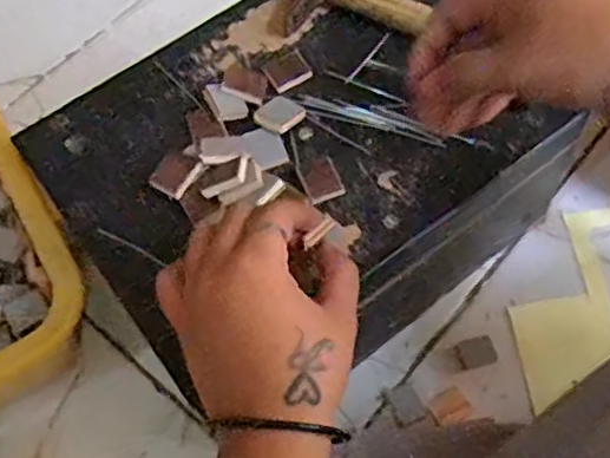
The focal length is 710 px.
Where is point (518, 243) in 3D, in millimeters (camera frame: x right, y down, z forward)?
(157, 11, 514)

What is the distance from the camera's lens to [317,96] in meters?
0.424

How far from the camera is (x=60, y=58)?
63.5 centimetres

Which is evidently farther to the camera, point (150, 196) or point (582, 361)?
point (582, 361)

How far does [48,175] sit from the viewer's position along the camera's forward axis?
42.2 cm

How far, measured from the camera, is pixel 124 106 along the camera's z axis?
438mm

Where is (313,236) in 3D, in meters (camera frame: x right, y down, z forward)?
(0.004, 0.004, 0.355)

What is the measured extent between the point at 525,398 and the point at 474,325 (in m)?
0.060

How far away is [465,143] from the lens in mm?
401

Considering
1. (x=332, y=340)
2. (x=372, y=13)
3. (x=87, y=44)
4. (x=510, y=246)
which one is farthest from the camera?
(x=87, y=44)

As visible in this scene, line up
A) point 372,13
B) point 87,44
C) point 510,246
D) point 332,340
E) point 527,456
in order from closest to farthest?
point 332,340 < point 527,456 < point 372,13 < point 510,246 < point 87,44

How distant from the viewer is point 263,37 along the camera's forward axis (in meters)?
0.448

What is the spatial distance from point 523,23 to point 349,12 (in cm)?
17.2

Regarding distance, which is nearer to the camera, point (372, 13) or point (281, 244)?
point (281, 244)

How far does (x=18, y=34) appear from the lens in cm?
65.1

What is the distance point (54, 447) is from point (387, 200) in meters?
0.287

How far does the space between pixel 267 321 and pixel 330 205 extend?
0.366 ft

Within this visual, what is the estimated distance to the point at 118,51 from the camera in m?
0.632

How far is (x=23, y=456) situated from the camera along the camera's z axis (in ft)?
1.594

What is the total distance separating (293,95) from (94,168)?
12.4 centimetres

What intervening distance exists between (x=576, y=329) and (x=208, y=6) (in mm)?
417

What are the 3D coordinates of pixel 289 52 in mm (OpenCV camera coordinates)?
(-9, -109, 440)

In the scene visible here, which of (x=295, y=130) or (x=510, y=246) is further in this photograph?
(x=510, y=246)
